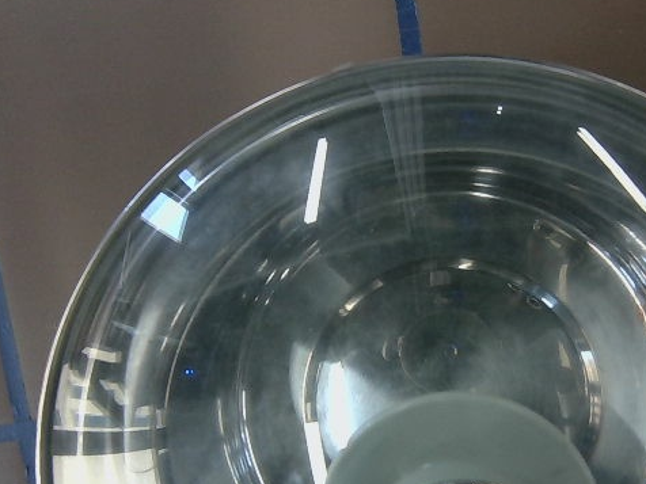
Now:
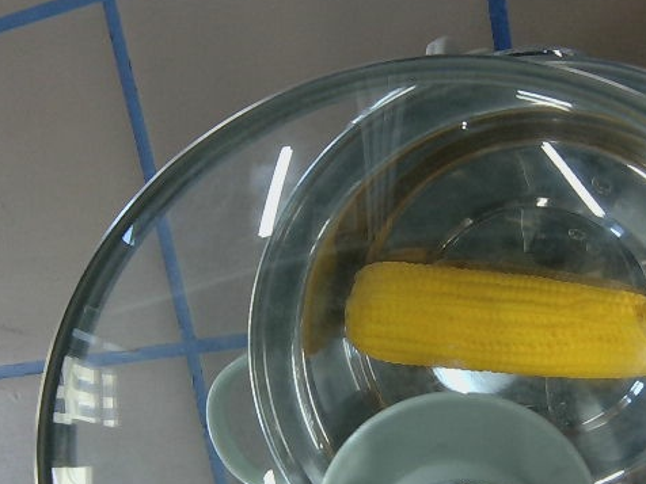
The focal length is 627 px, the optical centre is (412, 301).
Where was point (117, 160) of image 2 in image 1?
out of view
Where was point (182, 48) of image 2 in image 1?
[28, 61]
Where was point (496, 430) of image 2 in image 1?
moved
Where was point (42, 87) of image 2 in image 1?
out of view
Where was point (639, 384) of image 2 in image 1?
out of view
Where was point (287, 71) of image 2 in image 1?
[160, 96]
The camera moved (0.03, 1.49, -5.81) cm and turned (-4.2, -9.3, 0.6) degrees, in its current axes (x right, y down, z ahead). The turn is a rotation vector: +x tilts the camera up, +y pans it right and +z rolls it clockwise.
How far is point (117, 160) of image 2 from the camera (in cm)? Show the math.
In image 1: out of view, so can't triangulate
Depth by eye ≈ 42.3 cm
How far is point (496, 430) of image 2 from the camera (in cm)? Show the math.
In image 1: it moved, so can't triangulate
Depth by eye ≈ 15.2 cm
